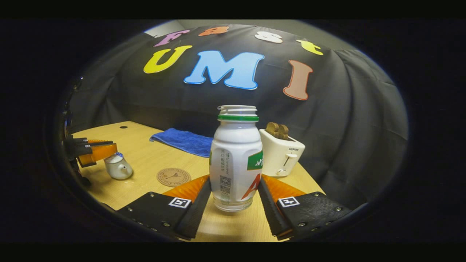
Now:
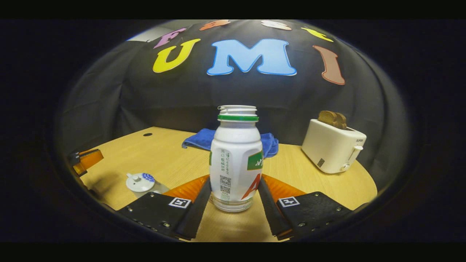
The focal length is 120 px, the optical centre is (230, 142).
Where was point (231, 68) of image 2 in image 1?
[204, 79]
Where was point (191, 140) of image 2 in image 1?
[158, 136]
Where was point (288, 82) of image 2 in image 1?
[247, 95]
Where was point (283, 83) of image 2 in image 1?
[243, 97]
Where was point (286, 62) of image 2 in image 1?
[251, 76]
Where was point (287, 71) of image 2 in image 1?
[249, 85]
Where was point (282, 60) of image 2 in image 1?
[249, 74]
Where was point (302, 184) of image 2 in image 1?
hidden
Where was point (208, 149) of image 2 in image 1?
[171, 145]
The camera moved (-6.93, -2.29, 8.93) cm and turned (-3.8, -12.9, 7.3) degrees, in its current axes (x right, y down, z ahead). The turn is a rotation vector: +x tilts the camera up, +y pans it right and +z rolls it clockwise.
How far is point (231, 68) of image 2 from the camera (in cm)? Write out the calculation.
Match in image 1: (204, 79)
Lens distortion: too large to triangulate
Estimated depth ≈ 39.8 cm
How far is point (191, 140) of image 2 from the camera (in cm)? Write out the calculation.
Match in image 1: (158, 136)
Lens distortion: too large to triangulate
Estimated depth ≈ 42.4 cm
